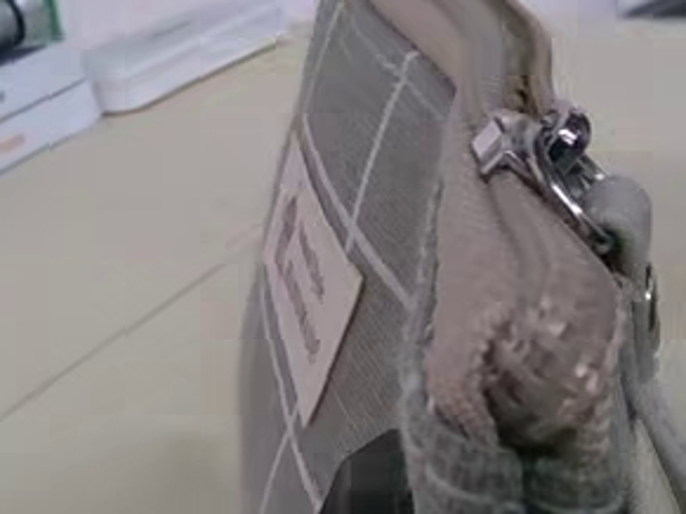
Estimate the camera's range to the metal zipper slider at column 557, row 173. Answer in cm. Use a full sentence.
The metal zipper slider at column 557, row 173 is at a depth of 9 cm.
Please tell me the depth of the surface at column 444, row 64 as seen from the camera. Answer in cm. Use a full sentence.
The estimated depth of the surface at column 444, row 64 from the camera is 13 cm.
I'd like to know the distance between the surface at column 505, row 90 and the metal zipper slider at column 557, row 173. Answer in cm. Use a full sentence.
The distance separating the surface at column 505, row 90 and the metal zipper slider at column 557, row 173 is roughly 2 cm.
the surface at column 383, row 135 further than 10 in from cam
no
